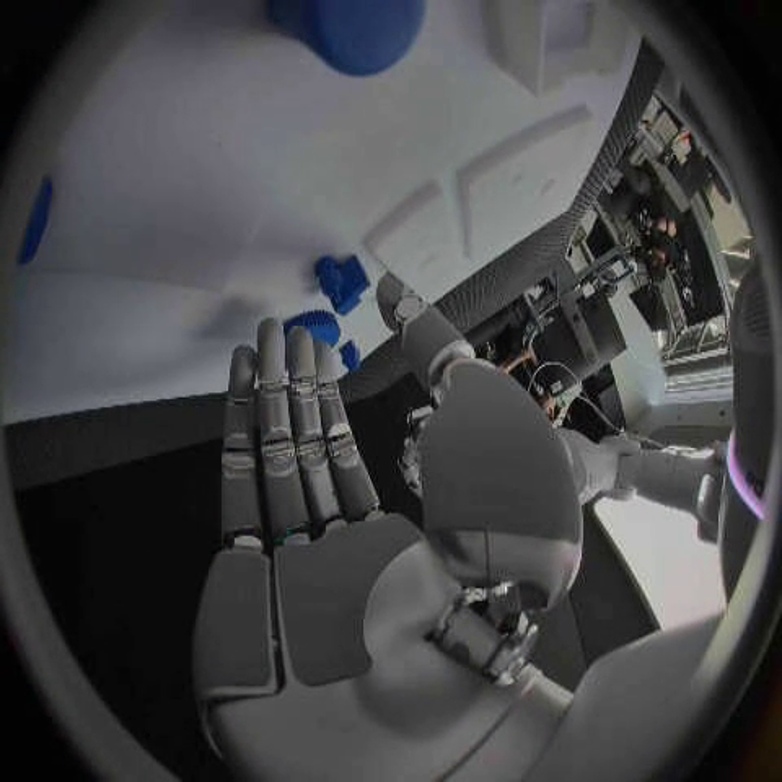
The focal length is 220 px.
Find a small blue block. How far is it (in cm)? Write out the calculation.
Position in the image: (342, 284)
Edges: (323, 291), (364, 270)
Apparent size = sqrt((364 - 323)**2 + (291 - 270)**2) = 46 px
Real size ~ 2.6 cm
Depth = focal length * real size / apparent size = 220 * 2.6 / 46 = 12.4 cm
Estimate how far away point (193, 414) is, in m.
0.171
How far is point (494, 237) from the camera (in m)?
0.174
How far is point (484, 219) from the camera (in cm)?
13.8
